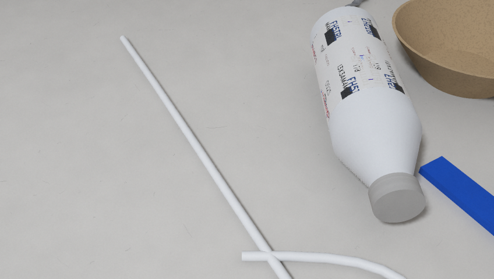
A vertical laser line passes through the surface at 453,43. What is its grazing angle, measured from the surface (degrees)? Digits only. 38
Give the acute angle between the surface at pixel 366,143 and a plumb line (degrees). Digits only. 43
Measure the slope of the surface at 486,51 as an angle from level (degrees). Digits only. 51
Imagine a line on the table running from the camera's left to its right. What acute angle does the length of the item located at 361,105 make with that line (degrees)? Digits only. 89
